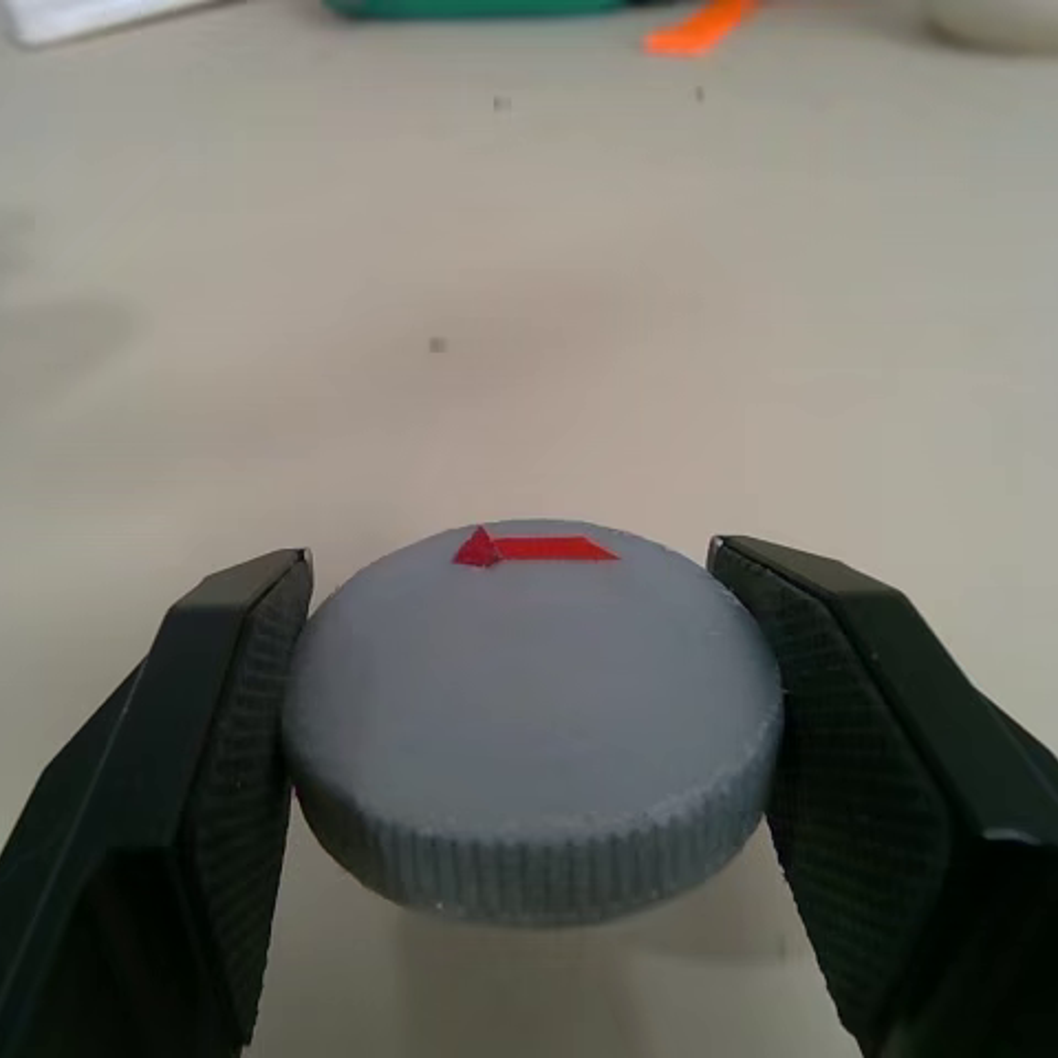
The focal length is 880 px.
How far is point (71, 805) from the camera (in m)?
0.061
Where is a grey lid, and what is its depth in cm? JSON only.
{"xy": [532, 715], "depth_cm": 7.4}
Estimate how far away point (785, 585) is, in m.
0.082
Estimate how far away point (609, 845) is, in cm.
6.5
